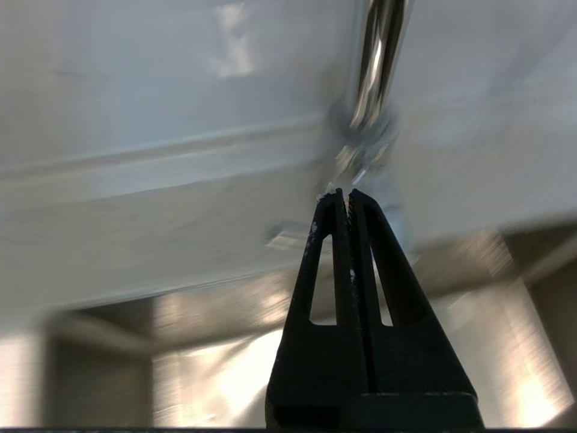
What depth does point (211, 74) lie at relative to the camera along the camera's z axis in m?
0.262

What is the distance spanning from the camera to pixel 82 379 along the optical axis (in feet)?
1.139

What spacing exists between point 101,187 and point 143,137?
0.234 ft

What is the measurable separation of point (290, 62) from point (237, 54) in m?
0.036

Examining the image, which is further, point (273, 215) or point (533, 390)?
point (533, 390)

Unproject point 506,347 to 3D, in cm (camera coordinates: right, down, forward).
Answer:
(28.6, 17.2, 49.1)

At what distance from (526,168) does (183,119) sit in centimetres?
30.6

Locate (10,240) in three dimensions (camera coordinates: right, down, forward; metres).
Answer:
(-0.235, 0.020, 0.342)

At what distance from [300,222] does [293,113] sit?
0.302 feet

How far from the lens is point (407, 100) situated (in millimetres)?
316

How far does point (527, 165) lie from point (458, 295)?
0.226m

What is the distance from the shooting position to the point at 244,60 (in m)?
0.255

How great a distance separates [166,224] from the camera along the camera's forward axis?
345 millimetres

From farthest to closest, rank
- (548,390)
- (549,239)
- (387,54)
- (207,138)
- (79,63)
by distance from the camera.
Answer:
(548,390) → (549,239) → (207,138) → (79,63) → (387,54)

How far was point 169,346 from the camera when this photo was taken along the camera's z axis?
48.0cm

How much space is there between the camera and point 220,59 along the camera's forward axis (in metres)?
0.251

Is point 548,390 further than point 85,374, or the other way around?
point 548,390

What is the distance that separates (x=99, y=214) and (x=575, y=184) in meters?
0.430

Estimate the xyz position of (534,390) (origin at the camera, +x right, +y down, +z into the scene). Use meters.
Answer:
(0.310, 0.221, 0.470)

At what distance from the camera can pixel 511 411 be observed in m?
0.464

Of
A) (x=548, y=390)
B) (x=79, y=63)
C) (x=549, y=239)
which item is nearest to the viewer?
(x=79, y=63)

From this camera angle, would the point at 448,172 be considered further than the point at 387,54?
Yes

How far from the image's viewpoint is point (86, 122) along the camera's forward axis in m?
0.280
